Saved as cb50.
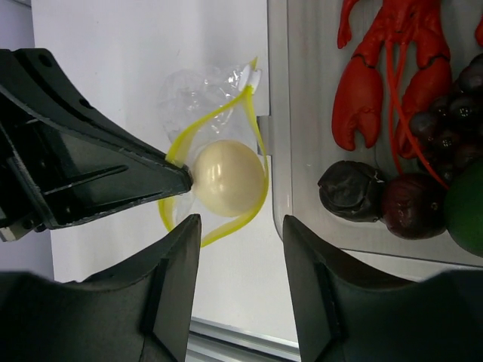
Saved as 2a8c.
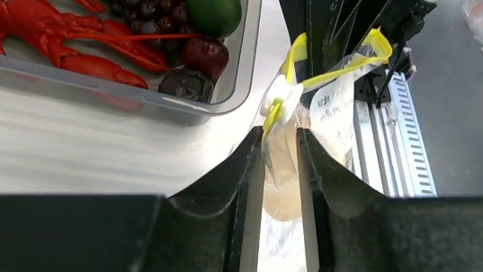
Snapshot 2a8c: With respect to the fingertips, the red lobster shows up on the left side of the frame.
